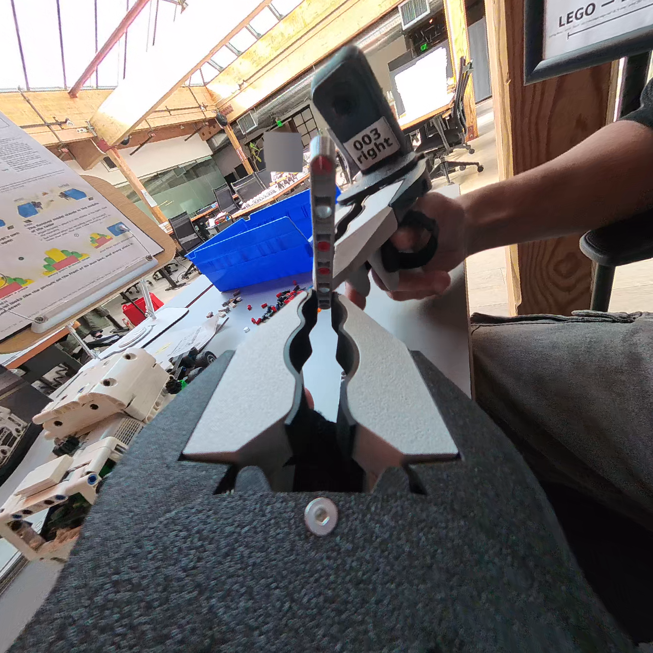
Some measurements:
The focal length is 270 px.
**what is distance of the surface at (30, 382) to the camera
(in metres) Just the number.**
1.375

**is the surface at (164, 39) nearer to camera compared to the surface at (139, 366)**
No

**The surface at (296, 263) is how far from the camera? (in metres) Just the number.**
0.490

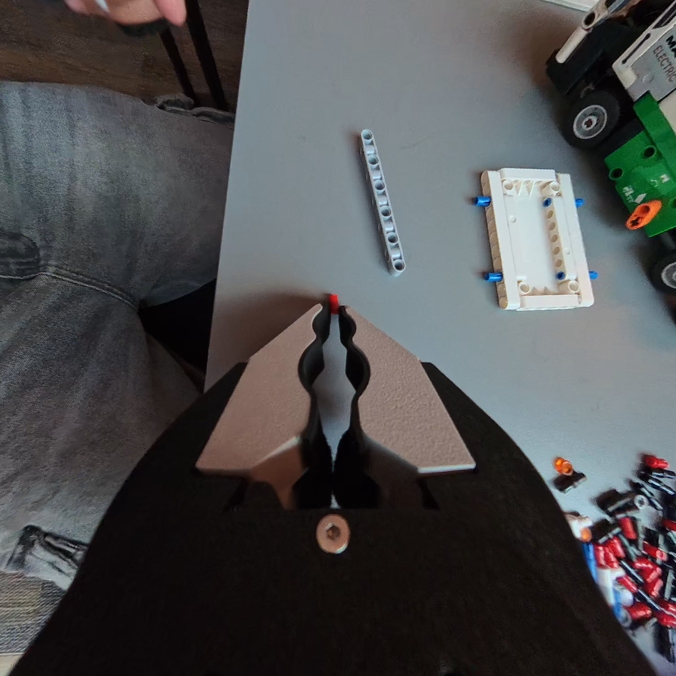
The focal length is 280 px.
**what is distance of the surface at (144, 452) to the camera
(in metres) Just the number.**
0.259

**is the surface at (615, 31) nearer to camera compared to the surface at (473, 20)**
Yes

**The surface at (402, 410) is how far from the camera? (in metres) Just the number.**
0.078

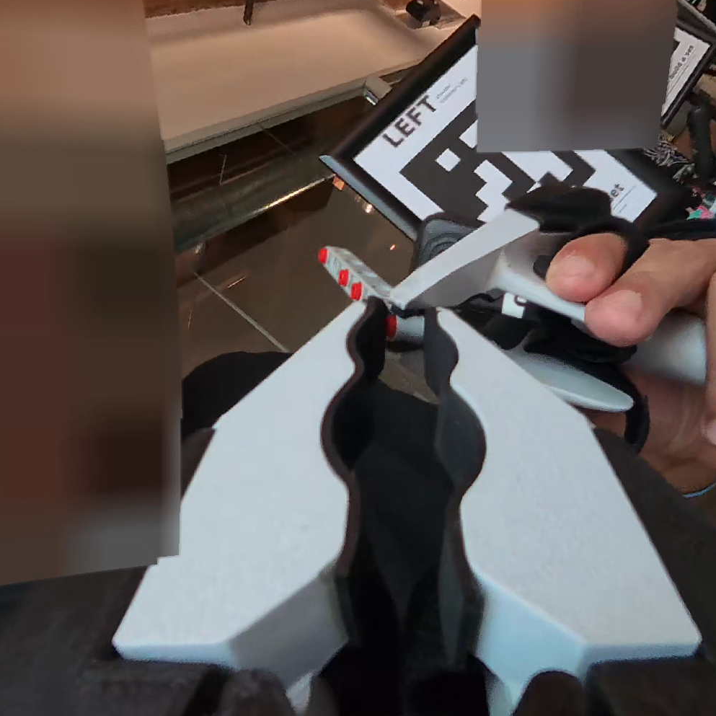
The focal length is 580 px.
**what is distance of the surface at (362, 153) to the camera
(in metres) Just the number.**
0.623

**is the surface at (495, 528) nearer to camera compared to the surface at (672, 264)**
Yes

**The surface at (678, 184) is how far from the camera? (in metres) Just the number.**
0.594

